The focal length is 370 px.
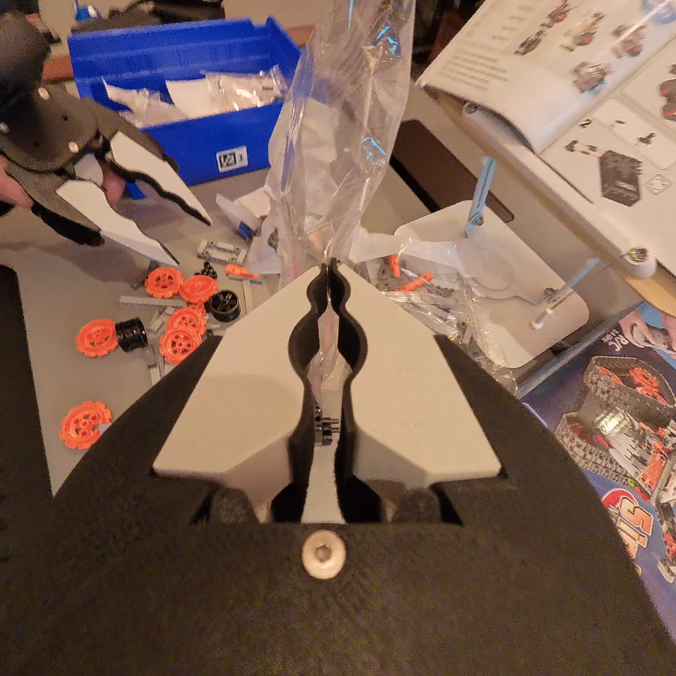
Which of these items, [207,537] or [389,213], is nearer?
[207,537]

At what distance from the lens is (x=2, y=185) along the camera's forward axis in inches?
10.98

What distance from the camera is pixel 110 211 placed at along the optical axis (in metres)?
0.29

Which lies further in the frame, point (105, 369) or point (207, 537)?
point (105, 369)

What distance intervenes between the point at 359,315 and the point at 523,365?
14.62 inches

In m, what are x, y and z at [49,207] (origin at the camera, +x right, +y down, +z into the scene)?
(-0.221, -0.101, 0.265)

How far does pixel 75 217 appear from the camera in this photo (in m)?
0.27

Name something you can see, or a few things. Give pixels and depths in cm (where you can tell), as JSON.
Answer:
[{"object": "blue bin", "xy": [185, 73], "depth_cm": 50.9}, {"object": "clear plastic bag", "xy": [345, 92]}, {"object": "orange wheels", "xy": [180, 319], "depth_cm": 37.9}, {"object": "open instruction booklet", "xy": [629, 88], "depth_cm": 27.1}]

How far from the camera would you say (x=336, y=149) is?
0.13 meters

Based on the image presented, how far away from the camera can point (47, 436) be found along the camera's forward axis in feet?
1.08

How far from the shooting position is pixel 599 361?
0.36 metres

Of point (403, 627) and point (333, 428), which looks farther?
point (333, 428)

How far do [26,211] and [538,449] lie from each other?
22.61 inches

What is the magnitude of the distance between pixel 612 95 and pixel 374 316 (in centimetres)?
32.7

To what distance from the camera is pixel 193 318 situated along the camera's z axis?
380 mm

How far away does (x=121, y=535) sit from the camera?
0.06 metres

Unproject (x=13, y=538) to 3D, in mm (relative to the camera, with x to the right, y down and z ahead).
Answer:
(-239, 144, 280)

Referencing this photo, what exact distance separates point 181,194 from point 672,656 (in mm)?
361
